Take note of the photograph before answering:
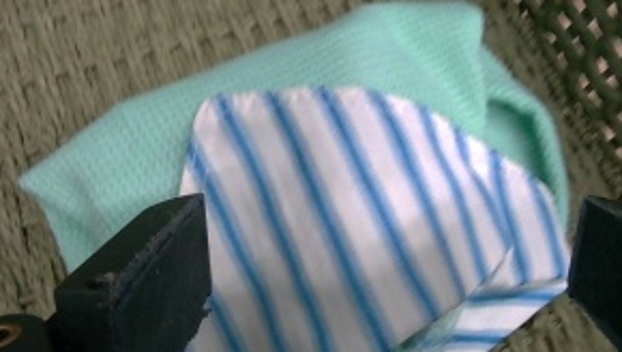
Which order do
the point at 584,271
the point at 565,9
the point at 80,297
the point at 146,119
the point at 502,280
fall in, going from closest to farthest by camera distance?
the point at 80,297 < the point at 584,271 < the point at 502,280 < the point at 146,119 < the point at 565,9

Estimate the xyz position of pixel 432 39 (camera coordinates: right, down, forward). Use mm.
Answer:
(41, -46, 157)

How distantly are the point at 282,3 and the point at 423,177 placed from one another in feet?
0.339

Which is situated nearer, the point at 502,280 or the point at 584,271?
the point at 584,271

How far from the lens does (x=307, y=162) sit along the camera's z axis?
133 millimetres

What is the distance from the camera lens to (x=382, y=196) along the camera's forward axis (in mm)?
137

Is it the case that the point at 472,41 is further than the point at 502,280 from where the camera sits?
Yes

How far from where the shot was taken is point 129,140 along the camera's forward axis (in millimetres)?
151

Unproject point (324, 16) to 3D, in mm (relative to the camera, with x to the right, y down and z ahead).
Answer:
(6, -66, 195)

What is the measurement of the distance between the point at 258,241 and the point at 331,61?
0.062 metres

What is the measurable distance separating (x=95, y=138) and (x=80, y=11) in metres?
0.064

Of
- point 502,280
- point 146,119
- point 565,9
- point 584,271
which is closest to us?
point 584,271

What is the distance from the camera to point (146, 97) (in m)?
0.159

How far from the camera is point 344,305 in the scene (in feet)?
0.442

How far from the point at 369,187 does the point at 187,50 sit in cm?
9.6

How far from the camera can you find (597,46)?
165 millimetres

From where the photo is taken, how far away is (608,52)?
16.1 centimetres

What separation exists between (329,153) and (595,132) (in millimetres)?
119

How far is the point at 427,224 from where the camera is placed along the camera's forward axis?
0.135 meters

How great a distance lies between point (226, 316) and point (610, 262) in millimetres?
99

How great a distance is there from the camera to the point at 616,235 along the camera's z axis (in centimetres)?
7.7

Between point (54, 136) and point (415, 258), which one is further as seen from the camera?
point (54, 136)

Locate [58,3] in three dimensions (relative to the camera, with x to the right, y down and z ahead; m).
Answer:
(-0.096, -0.066, 0.187)
